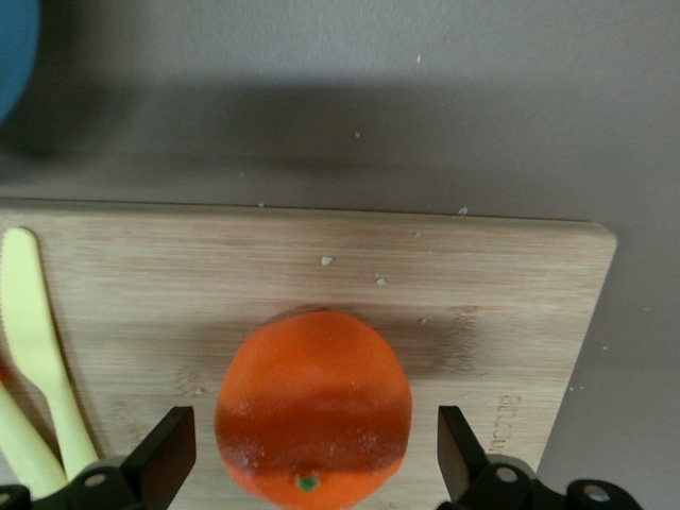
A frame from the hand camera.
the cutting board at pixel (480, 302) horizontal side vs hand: Right
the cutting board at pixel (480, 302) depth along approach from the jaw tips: 13 millimeters
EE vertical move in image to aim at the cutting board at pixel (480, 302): Up
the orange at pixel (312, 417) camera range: 131 millimeters
